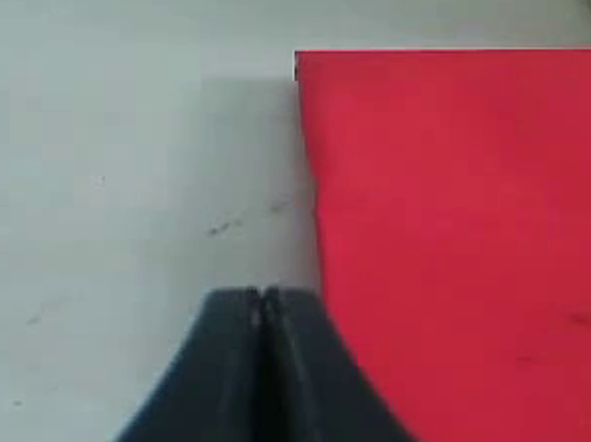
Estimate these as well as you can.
From the lens, the spot at x=36, y=243 is about 37 cm away.
From the lens, the spot at x=564, y=164 is about 40 cm away.
From the lens, the spot at x=416, y=154 is about 40 cm away.
